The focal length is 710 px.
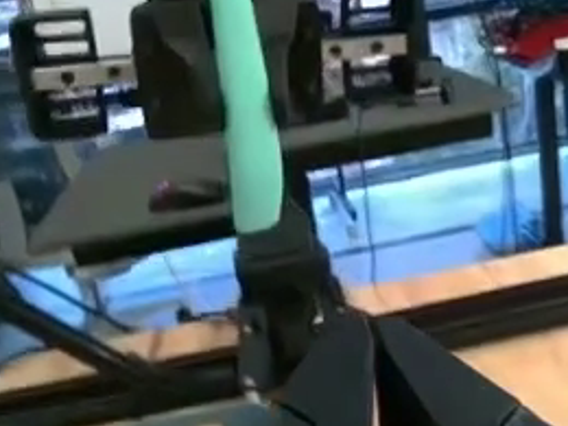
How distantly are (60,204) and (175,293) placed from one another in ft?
4.806

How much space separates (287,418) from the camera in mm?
70

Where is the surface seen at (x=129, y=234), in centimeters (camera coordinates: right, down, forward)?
(-23.3, 3.3, 109.1)

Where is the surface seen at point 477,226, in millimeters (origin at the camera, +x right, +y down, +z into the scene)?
(845, 57, 3041)

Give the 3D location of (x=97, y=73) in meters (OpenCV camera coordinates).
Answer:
(-0.084, -0.064, 0.326)

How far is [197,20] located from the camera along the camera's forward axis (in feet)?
0.986

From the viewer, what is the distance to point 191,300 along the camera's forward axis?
2.655 metres

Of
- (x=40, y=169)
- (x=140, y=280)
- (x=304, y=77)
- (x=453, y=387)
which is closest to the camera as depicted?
(x=453, y=387)

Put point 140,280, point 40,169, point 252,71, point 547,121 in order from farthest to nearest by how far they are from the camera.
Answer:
1. point 140,280
2. point 547,121
3. point 40,169
4. point 252,71

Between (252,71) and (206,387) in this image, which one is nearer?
(252,71)

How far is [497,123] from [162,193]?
1.772ft

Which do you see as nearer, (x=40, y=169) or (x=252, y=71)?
(x=252, y=71)

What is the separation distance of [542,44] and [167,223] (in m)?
1.883

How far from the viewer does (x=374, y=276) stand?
2779 mm

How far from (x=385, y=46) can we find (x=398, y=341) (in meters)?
0.276

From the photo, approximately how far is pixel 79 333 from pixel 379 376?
64.4cm

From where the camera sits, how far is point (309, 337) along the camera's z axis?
70.1 cm

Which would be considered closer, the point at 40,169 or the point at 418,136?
the point at 418,136

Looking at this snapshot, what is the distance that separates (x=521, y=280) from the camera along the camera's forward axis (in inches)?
30.91

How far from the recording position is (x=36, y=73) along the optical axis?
31.8 cm

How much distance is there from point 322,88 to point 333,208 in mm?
3233

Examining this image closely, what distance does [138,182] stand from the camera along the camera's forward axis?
1291mm

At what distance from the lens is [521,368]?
0.655 meters
